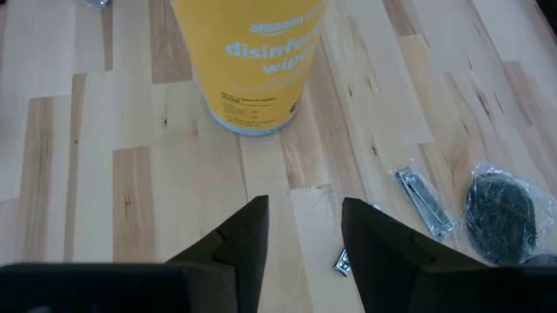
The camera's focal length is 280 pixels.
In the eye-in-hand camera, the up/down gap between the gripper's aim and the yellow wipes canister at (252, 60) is 5.0 cm up.
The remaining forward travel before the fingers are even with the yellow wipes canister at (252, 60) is 10.1 cm.
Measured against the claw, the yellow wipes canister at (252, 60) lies left.
